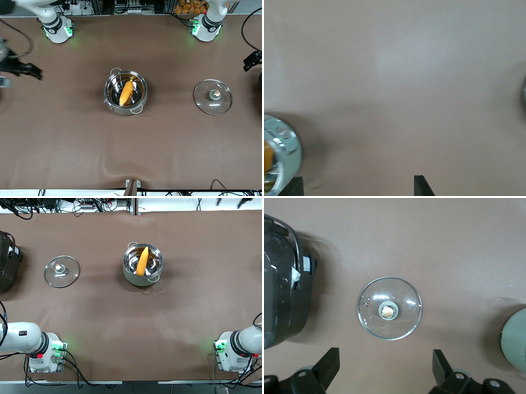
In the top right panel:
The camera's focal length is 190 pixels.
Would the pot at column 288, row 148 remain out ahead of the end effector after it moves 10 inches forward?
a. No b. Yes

b

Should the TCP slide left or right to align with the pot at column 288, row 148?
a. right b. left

b

